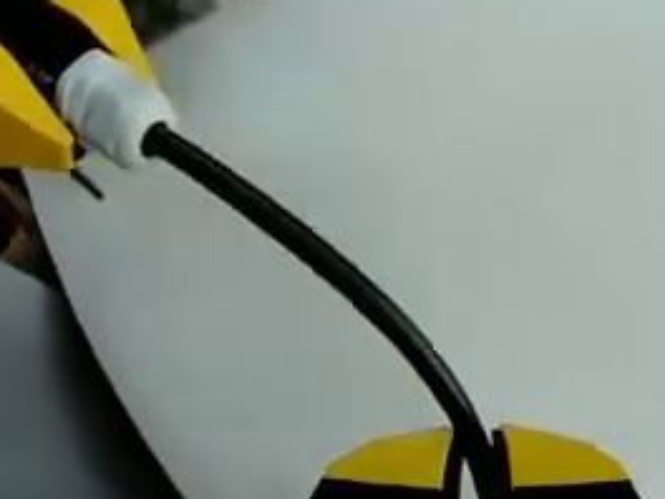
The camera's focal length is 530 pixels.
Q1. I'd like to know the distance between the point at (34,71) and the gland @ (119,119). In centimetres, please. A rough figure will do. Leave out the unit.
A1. 4

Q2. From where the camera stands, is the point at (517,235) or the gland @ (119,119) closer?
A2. gland @ (119,119)

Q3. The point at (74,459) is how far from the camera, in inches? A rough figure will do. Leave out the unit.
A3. 10

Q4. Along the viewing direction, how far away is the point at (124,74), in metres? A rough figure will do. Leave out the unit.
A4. 0.11

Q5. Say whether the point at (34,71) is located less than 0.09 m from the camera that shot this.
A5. no

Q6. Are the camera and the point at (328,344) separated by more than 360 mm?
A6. no

